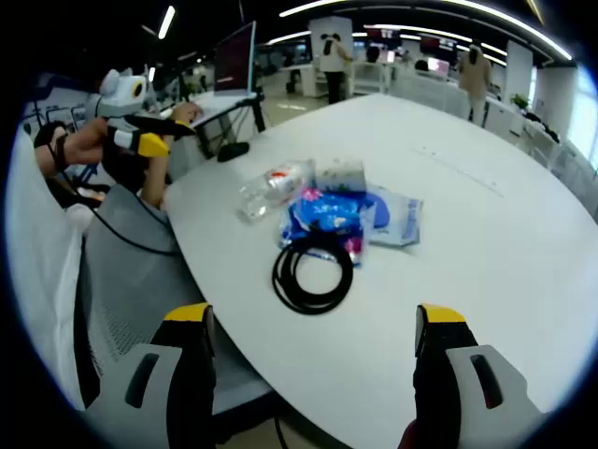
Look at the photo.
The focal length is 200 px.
Question: Say whether the point at (246, 296) sits closer to the lens than the point at (406, 64) does. Reply YES or NO.
Answer: YES

Question: Tell me whether the point at (435, 141) is closer to the camera than the point at (273, 174). Reply YES or NO.
Answer: NO

Question: Depth estimate for the point at (290, 253), please. Use a full sentence.
Answer: From the lens, the point at (290, 253) is about 0.265 m away.

Question: Pick the farther one: the point at (288, 253) or the point at (291, 176). Use a full sentence.
Answer: Measured from the camera, the farther of the point at (288, 253) and the point at (291, 176) is the point at (291, 176).

